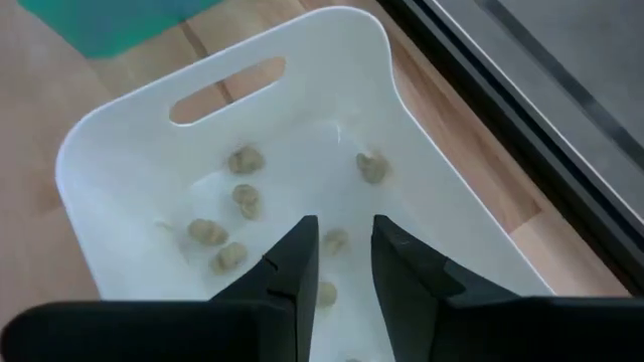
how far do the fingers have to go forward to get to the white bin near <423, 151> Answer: 5.5cm.
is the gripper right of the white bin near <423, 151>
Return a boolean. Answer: False
